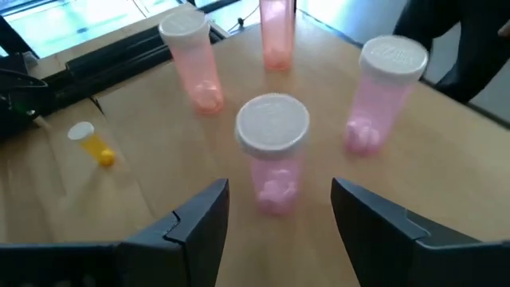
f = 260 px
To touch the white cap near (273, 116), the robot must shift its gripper 0.6 cm left, 3.2 cm up and 0.4 cm back.
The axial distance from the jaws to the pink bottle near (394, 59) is 1.9 cm.
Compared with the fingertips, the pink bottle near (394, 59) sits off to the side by 4.6 cm right.
